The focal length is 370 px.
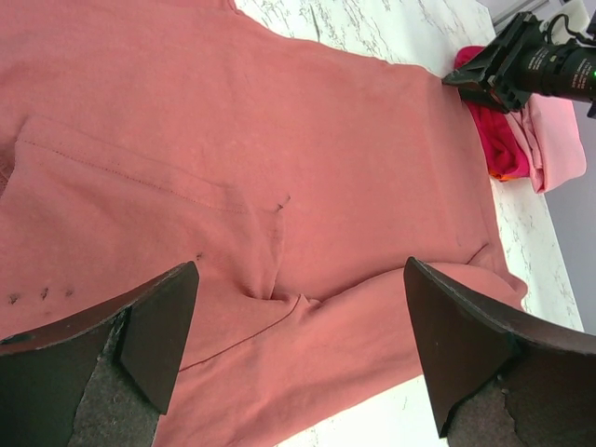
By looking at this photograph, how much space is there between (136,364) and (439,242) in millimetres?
409

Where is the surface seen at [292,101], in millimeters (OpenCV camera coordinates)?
(-10, -121, 359)

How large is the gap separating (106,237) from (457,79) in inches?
19.48

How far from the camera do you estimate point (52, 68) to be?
0.782 ft

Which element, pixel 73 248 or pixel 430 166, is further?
pixel 430 166

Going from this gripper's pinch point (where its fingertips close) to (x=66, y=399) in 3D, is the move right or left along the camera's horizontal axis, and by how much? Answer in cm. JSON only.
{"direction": "left", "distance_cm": 4.3}

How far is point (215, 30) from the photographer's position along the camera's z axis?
32.5 cm

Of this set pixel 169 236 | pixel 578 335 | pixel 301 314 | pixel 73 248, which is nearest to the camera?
pixel 578 335

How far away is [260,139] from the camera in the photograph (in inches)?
12.74

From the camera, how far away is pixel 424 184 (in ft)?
1.498

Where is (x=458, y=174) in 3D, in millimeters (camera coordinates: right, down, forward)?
(220, -71, 515)

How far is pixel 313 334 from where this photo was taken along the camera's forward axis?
1.002 feet

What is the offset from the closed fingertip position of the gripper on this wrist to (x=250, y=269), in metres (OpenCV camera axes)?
(-0.038, 0.015, 0.122)

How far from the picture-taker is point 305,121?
36.3cm

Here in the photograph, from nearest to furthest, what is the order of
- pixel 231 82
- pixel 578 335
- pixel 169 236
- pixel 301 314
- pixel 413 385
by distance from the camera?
pixel 578 335
pixel 169 236
pixel 301 314
pixel 231 82
pixel 413 385

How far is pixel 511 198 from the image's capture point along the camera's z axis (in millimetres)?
599

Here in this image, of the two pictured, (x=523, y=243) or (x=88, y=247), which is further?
(x=523, y=243)

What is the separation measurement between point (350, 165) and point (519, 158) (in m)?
0.301

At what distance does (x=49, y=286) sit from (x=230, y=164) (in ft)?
0.499

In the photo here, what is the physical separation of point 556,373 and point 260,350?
23.7 cm

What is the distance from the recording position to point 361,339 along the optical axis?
33.7cm

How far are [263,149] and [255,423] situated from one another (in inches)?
8.59

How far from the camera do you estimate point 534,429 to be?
6.9 cm

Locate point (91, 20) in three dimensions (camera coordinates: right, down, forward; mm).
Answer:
(-154, -149, 262)

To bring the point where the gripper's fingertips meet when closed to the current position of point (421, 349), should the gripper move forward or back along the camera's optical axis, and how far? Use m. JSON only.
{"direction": "back", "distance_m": 0.021}

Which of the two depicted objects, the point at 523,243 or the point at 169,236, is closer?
the point at 169,236

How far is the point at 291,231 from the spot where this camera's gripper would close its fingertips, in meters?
0.170
